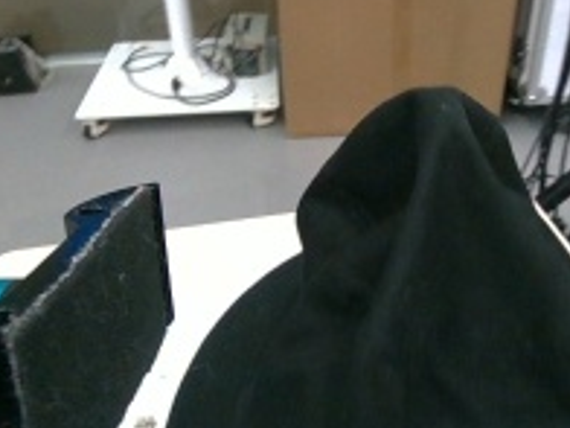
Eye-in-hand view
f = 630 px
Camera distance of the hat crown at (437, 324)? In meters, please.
The hat crown at (437, 324) sits about 0.193 m away.
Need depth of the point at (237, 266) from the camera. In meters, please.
The point at (237, 266) sits about 0.631 m away.
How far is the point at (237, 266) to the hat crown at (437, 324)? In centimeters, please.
The distance is about 44.9 cm.
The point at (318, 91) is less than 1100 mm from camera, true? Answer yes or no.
no
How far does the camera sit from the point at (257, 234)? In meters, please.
0.674 m or so.
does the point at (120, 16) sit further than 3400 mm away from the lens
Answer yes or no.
no
